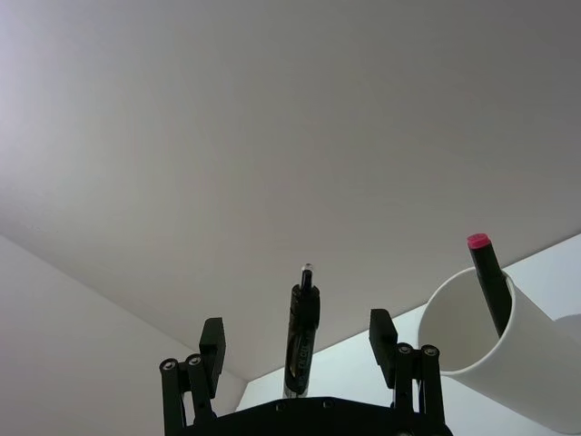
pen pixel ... x=301, y=337
